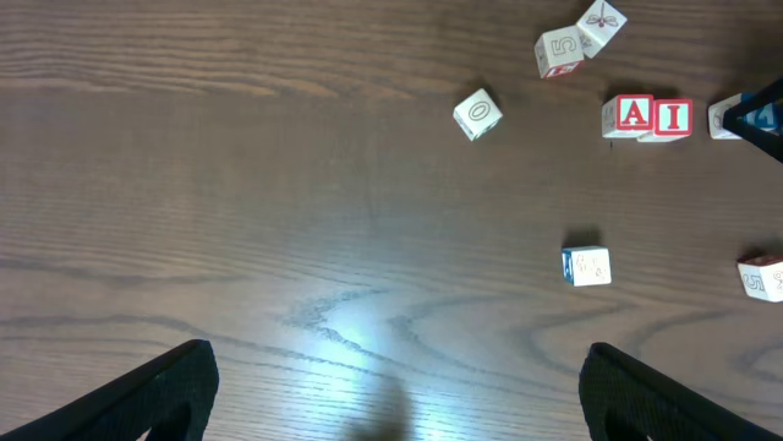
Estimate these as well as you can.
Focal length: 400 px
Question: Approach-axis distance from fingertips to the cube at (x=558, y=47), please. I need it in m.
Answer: Approximately 0.294 meters.

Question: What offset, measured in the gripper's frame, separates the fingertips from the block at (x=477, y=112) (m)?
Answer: I'd say 0.072 meters right, 0.006 meters up and 0.277 meters forward.

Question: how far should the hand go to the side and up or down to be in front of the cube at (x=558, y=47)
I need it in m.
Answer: You'd go 0.139 meters right and 0.057 meters up.

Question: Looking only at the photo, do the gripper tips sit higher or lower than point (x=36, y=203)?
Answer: In the photo, the gripper tips appear lower than point (x=36, y=203).

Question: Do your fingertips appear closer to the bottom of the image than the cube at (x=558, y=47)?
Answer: Yes.

